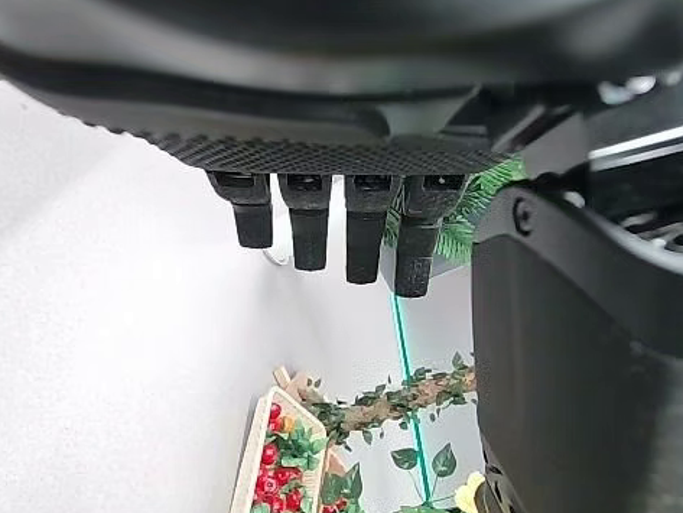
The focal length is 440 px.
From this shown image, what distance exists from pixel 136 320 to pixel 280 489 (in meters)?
0.571

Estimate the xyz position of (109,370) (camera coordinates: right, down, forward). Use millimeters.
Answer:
(-506, 248, 919)

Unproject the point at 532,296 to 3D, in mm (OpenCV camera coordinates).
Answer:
(29, 6, 68)

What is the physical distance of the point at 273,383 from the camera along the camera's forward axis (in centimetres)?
154.9

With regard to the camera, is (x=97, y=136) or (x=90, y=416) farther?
(x=97, y=136)

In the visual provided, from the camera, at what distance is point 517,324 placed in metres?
0.072

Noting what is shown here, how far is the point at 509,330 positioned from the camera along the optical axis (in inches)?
2.95

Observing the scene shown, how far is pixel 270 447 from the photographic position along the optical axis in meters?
1.175

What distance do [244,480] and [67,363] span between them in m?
0.547

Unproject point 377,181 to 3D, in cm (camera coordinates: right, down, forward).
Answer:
(1.0, -2.1, 12.6)

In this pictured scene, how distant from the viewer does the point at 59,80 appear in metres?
0.056

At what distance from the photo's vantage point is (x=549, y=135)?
2.43 inches

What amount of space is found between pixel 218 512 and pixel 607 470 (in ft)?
3.956

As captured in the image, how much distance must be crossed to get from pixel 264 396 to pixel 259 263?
0.647 m

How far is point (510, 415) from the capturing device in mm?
79

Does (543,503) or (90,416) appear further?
(90,416)

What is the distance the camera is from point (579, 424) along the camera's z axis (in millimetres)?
63

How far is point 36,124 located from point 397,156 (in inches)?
48.22

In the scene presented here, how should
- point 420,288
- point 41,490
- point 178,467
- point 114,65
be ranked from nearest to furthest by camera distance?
point 114,65 < point 420,288 < point 41,490 < point 178,467

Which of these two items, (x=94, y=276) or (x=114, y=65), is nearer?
(x=114, y=65)

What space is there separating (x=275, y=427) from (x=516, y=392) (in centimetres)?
128.5

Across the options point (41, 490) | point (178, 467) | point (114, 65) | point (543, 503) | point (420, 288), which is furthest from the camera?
point (178, 467)

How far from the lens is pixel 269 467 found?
1.116 meters
